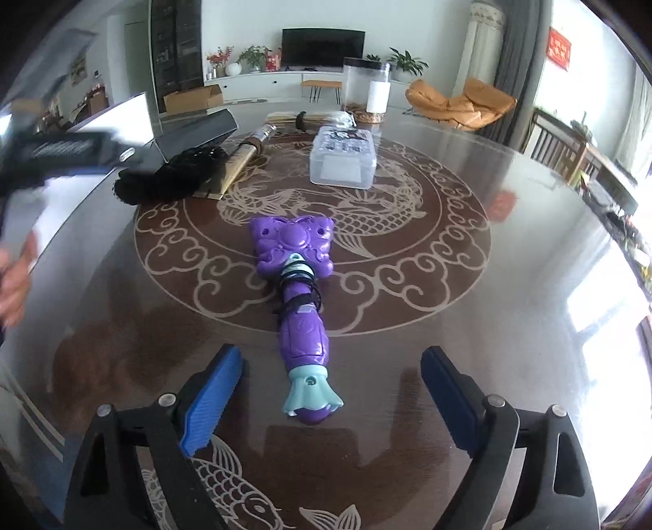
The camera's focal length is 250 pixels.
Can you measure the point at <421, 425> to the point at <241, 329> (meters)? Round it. Somewhere around 0.11 meters.
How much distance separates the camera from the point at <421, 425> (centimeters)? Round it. 11 centimeters or so.
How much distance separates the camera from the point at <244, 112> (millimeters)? 401 millimeters, roughly.
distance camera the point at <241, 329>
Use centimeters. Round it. Maybe 13 centimeters.
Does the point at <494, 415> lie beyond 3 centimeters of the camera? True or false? true
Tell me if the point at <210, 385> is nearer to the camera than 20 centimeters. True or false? true
